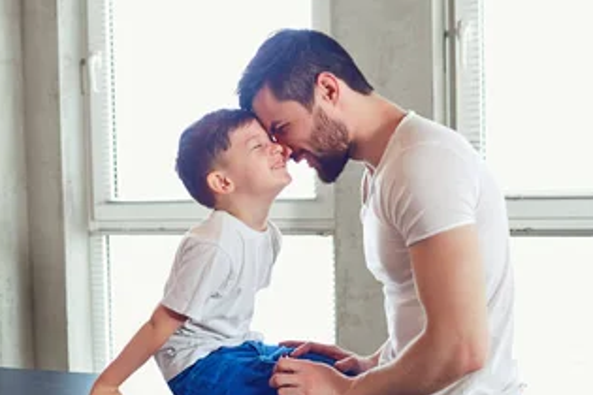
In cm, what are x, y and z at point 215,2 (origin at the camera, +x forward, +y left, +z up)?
(439, 32, 78)

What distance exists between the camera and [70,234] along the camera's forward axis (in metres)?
4.50

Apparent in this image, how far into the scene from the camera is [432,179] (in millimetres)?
1875

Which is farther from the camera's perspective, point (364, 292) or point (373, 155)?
point (364, 292)

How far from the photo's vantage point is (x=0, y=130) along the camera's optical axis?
14.6ft

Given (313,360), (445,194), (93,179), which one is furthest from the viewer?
(93,179)

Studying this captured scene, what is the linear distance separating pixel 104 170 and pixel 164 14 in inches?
27.3

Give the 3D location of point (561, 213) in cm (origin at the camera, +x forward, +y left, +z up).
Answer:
(378, -90, -6)

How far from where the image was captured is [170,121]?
4.48m

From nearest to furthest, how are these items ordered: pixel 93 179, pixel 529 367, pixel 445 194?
1. pixel 445 194
2. pixel 529 367
3. pixel 93 179

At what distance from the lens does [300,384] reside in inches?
82.7

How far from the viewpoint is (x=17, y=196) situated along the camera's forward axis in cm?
452

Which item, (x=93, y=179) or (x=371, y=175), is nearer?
(x=371, y=175)

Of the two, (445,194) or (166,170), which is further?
(166,170)

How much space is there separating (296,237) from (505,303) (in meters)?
2.25

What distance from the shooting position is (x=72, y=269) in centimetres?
449

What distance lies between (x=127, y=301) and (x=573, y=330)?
1.85 m

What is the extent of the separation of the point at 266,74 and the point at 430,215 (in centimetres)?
49

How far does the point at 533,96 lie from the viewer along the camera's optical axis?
384 centimetres

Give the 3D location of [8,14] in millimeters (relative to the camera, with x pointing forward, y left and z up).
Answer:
(4483, 1191, 760)

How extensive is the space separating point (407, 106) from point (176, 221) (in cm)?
116

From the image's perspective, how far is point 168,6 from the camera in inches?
176

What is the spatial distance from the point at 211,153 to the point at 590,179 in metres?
1.82
